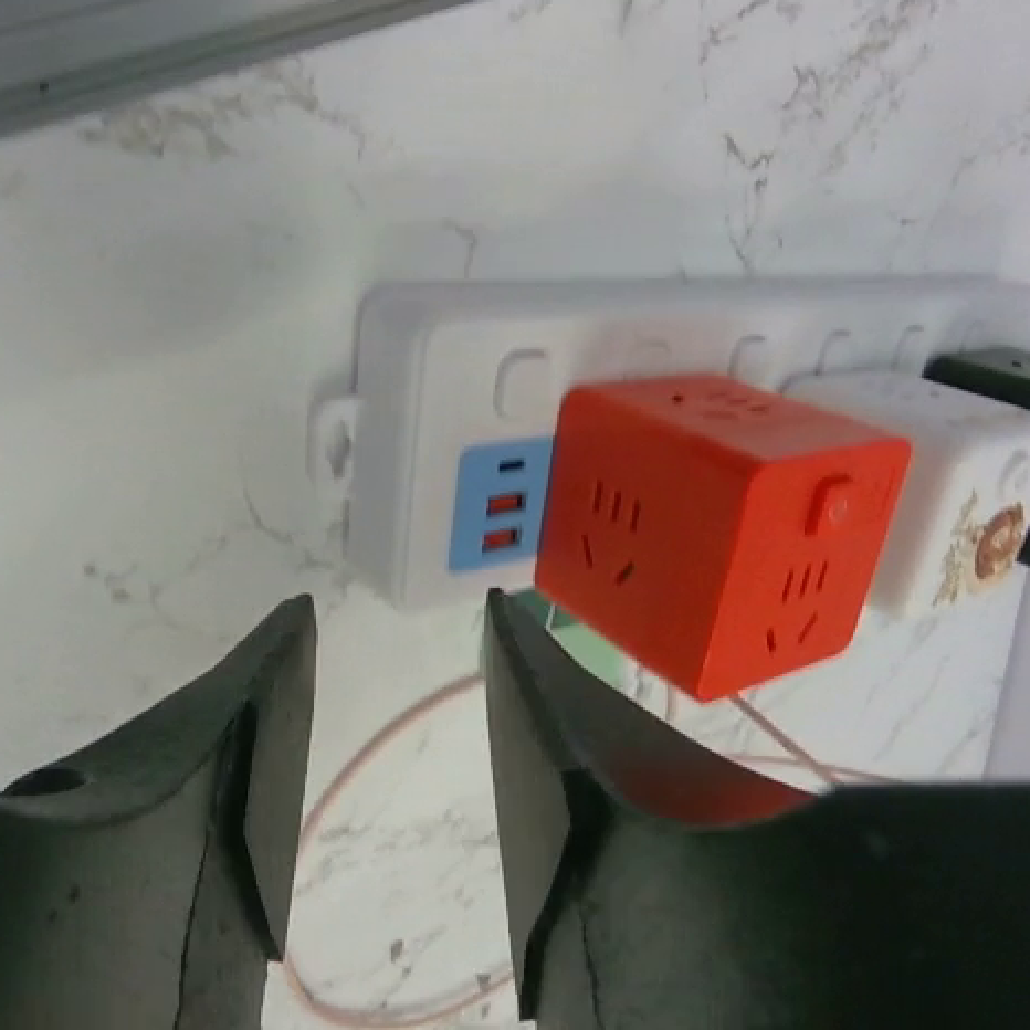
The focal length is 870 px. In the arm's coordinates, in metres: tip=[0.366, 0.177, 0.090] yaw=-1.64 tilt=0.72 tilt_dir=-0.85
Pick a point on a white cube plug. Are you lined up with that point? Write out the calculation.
White cube plug: at (947, 489)
Where the gripper would land, going straight down: (230, 477)
Gap right in the picture ≈ 0.158 m
Gap up in the picture ≈ -0.007 m
Picture right, in the arm's axes = (cos(yaw), sin(yaw)) = (cos(-1.64), sin(-1.64)) = (-0.069, -0.998)
Picture up, in the arm's axes = (-sin(yaw), cos(yaw)) = (0.998, -0.069)
Move = gap right * picture right + gap up * picture up = 0.158 * (-0.069, -0.998) + (-0.007) * (0.998, -0.069) = (-0.018, -0.157) m
New position = tip + move = (0.366, 0.177) + (-0.018, -0.157) = (0.348, 0.020) m
Length of the move = sqrt((-0.018)^2 + (-0.157)^2) = 0.158 m
Lined up (within 0.02 m)? 0.158 >= 0.02, so no
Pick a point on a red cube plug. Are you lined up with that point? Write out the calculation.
Red cube plug: at (715, 522)
Where the gripper would land, going straight down: (230, 477)
Gap right in the picture ≈ 0.075 m
Gap up in the picture ≈ 0.000 m
Picture right, in the arm's axes = (cos(yaw), sin(yaw)) = (cos(-1.64), sin(-1.64)) = (-0.069, -0.998)
Picture up, in the arm's axes = (-sin(yaw), cos(yaw)) = (0.998, -0.069)
Move = gap right * picture right + gap up * picture up = 0.075 * (-0.069, -0.998) + 0.000 * (0.998, -0.069) = (-0.005, -0.075) m
New position = tip + move = (0.366, 0.177) + (-0.005, -0.075) = (0.361, 0.102) m
Length of the move = sqrt((-0.005)^2 + (-0.075)^2) = 0.075 m
Lined up (within 0.02 m)? 0.075 >= 0.02, so no
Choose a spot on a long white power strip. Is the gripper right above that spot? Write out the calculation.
Long white power strip: at (438, 390)
Where the gripper would land, going straight down: (230, 477)
Gap right in the picture ≈ 0.040 m
Gap up in the picture ≈ 0.023 m
Picture right, in the arm's axes = (cos(yaw), sin(yaw)) = (cos(-1.64), sin(-1.64)) = (-0.069, -0.998)
Picture up, in the arm's axes = (-sin(yaw), cos(yaw)) = (0.998, -0.069)
Move = gap right * picture right + gap up * picture up = 0.040 * (-0.069, -0.998) + 0.023 * (0.998, -0.069) = (0.020, -0.042) m
New position = tip + move = (0.366, 0.177) + (0.020, -0.042) = (0.386, 0.135) m
Length of the move = sqrt(0.020^2 + (-0.042)^2) = 0.047 m
Lined up (within 0.02 m)? 0.047 >= 0.02, so no
